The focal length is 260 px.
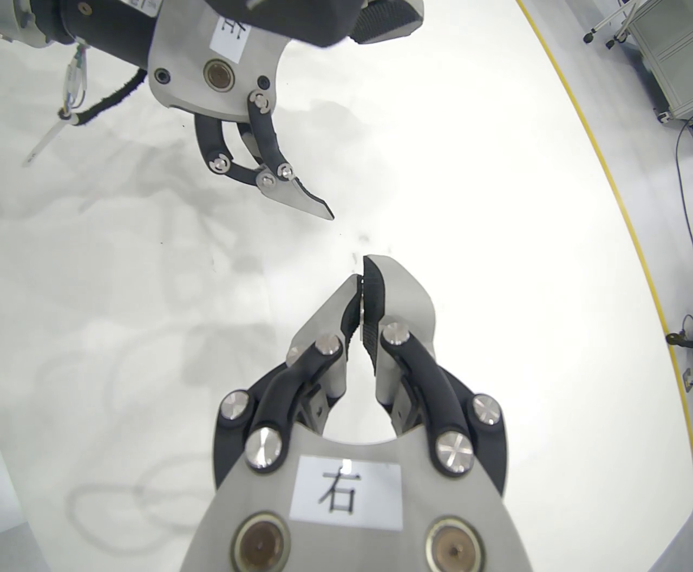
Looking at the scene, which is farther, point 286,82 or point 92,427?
point 286,82

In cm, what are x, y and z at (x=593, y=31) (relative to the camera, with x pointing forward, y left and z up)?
(166.7, -179.3, 180.0)

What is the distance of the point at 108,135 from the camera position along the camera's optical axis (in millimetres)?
171

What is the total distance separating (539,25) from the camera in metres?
1.568

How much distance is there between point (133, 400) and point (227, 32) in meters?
0.209

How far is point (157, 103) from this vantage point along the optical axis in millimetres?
182

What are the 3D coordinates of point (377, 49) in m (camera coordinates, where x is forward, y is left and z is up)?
(0.235, -0.024, 0.213)

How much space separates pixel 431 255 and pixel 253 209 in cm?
14.3

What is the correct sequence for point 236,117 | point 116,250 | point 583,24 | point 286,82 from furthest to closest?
point 583,24 > point 286,82 > point 116,250 > point 236,117

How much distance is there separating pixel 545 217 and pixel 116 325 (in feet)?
1.195

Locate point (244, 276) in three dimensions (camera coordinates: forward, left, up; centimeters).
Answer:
(17.7, 7.4, -0.2)

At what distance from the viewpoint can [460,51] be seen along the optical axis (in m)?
0.259

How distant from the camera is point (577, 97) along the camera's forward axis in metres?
1.517

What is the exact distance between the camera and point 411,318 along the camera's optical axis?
3.52 inches

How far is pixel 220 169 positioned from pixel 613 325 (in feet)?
1.211

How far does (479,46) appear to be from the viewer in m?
0.268

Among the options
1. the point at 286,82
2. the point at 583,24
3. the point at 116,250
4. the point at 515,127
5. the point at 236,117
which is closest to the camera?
the point at 236,117

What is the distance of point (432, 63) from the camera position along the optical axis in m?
0.247

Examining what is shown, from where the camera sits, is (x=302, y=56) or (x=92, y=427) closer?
(x=92, y=427)

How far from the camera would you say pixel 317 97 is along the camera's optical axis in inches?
8.35

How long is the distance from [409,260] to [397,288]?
0.116 metres

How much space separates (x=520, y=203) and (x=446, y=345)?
0.509ft
